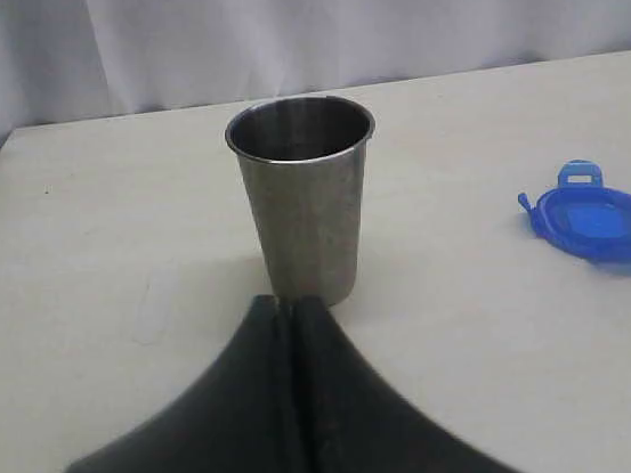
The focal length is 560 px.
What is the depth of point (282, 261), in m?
0.354
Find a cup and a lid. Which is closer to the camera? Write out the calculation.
Cup: pixel (297, 145), depth ≈ 37.6 cm
Lid: pixel (591, 221), depth ≈ 41.4 cm
Comparison: 37.6 < 41.4
Closer: cup
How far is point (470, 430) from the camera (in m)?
0.293
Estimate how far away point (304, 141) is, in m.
0.375
